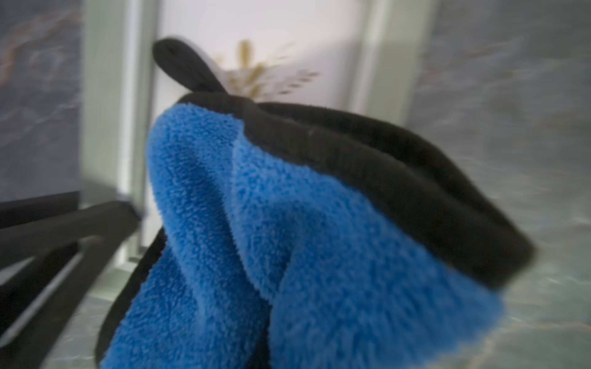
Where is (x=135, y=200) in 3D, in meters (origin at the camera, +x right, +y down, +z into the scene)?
(-0.090, 0.010, 0.117)

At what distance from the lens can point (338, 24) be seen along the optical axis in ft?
0.329

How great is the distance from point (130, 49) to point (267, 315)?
128mm

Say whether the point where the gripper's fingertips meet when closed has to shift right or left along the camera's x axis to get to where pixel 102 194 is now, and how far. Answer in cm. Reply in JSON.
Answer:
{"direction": "left", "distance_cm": 10.9}

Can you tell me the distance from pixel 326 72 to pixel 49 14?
0.148 meters

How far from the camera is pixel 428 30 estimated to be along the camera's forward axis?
101 millimetres

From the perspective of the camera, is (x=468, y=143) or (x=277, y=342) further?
(x=468, y=143)

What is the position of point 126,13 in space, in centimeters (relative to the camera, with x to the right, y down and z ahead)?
(-7.9, -7.4, 9.7)

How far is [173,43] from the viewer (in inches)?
4.03

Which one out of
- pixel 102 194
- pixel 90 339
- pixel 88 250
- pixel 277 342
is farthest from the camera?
pixel 90 339

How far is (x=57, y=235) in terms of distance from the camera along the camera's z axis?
81 millimetres

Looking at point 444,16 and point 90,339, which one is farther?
point 90,339

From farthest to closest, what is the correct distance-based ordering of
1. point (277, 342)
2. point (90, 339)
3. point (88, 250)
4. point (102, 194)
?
point (90, 339)
point (102, 194)
point (88, 250)
point (277, 342)

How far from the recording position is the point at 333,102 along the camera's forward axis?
0.107m

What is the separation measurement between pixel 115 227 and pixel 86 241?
0.47 inches

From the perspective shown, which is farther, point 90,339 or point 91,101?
point 90,339

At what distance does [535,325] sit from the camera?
4.98 inches

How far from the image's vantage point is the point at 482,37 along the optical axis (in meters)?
0.101

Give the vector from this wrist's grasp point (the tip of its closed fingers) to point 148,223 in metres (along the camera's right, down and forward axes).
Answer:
(-0.090, -0.028, 0.026)

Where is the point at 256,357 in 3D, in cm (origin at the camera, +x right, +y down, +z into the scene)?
(-1.1, 4.7, 5.9)

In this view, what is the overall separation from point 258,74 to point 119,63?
0.067 m

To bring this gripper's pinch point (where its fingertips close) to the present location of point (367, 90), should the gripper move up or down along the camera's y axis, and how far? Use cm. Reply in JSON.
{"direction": "up", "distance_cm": 9.3}

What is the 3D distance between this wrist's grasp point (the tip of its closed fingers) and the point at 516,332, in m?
0.141

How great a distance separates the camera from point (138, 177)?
115 mm

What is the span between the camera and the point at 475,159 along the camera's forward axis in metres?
0.111

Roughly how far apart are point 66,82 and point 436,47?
20.4cm

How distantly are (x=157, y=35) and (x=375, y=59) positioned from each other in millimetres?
110
